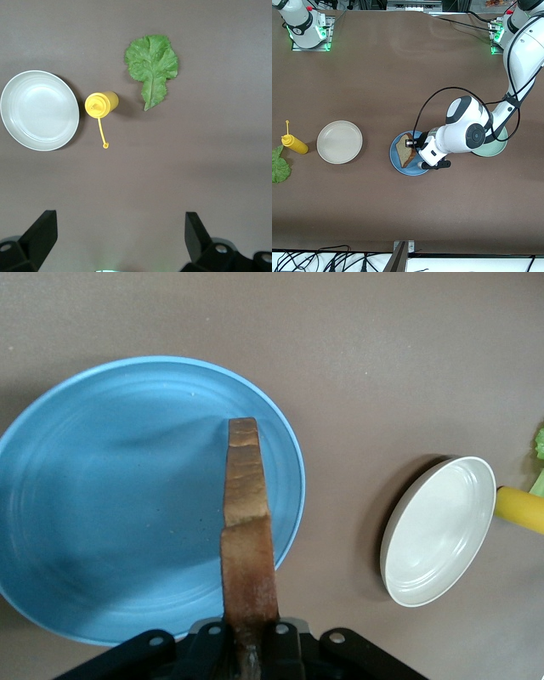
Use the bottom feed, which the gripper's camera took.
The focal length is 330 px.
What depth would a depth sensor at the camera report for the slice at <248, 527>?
11.4 cm

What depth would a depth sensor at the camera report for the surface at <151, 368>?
18.8 cm

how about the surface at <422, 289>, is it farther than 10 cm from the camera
Yep

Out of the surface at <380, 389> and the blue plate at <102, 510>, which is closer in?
The blue plate at <102, 510>

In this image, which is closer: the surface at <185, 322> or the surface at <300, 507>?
The surface at <185, 322>

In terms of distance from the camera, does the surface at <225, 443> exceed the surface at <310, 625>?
Nope

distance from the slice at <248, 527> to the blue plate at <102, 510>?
14.0 cm

